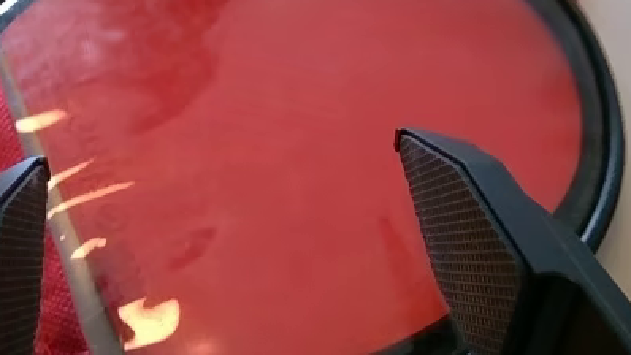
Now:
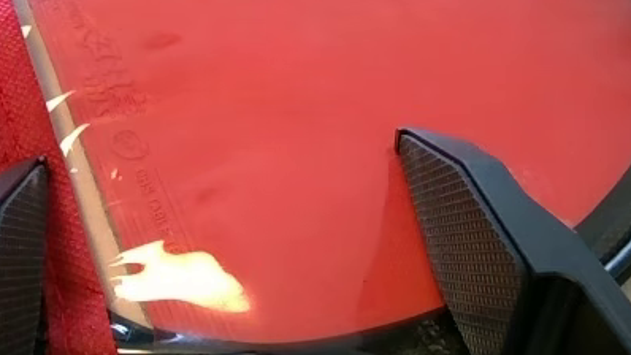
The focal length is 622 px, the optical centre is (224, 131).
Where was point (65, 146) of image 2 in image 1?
[55, 216]
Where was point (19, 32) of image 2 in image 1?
[12, 124]
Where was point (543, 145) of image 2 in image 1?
hidden
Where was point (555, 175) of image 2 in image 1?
hidden
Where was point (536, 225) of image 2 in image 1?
on the gripper
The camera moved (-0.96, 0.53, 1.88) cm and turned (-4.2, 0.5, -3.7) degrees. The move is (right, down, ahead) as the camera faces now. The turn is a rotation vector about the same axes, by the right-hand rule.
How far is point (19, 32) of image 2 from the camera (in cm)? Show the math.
Same point in image 1: (12, 124)
Lens distortion: small
Corrected for the turn = (12, 124) rotated by (4.2, -0.5, 3.7) degrees = (7, 64)
Disparity in y = 64 - 32 = 32 px
Pixels from centre = 64 - 131 = -67 px
Depth = (focal length × move down - pixels from centre × move ahead) / disparity = (622 × 0.53 - (-67) × 1.88) / 32 = (329.66 - (-125.96)) / 32 = 455.62 / 32 = 14.2 cm
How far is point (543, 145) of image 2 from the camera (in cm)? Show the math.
Same point in image 1: hidden, so can't triangulate
Depth by eye ≈ 13.8 cm
